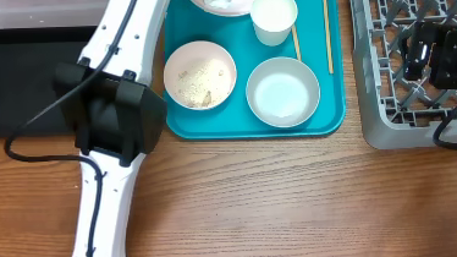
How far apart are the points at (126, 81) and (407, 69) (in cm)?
31.0
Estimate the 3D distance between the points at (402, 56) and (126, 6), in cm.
33.2
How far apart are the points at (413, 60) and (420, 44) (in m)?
0.02
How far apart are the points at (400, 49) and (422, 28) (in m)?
0.07
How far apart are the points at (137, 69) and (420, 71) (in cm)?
31.6
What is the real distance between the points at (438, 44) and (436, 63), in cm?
2.0
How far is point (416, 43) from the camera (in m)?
0.61
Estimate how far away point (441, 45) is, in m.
0.59
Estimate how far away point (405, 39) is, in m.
0.66
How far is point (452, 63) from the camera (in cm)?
60.3
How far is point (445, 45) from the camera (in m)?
0.59
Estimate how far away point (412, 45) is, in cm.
61.6
